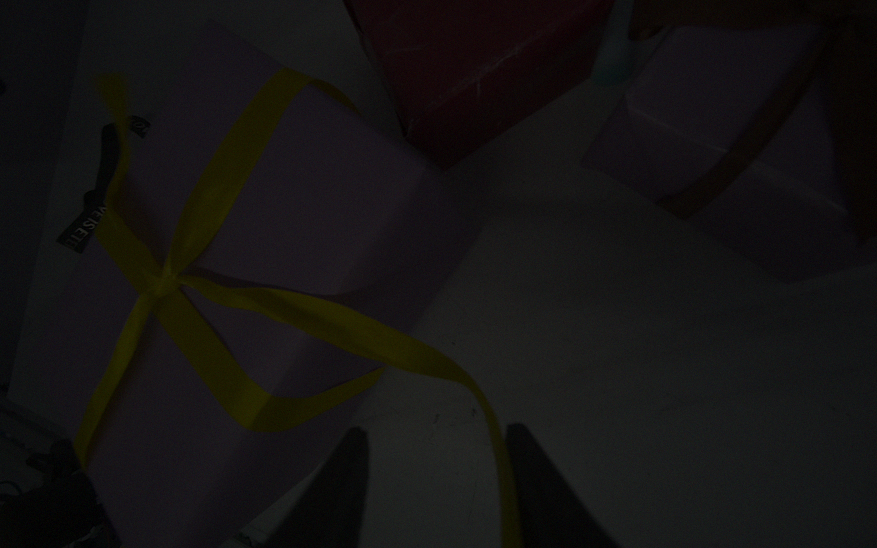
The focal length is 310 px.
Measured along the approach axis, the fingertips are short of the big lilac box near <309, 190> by 0.080 meters.
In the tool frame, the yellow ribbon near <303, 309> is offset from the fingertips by 0.058 meters to the left, 0.012 meters up and 0.051 meters forward.
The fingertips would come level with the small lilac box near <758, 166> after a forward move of 0.081 meters.
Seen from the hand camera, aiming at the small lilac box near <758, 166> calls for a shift up.
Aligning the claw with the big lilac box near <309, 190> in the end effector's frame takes 0.059 meters to the left and 0.054 meters up.
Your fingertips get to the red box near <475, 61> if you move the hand 0.024 meters to the right, 0.109 meters up and 0.159 meters forward.
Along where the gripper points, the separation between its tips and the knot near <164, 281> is 0.073 meters.
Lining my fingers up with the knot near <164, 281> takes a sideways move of 0.138 meters to the left.
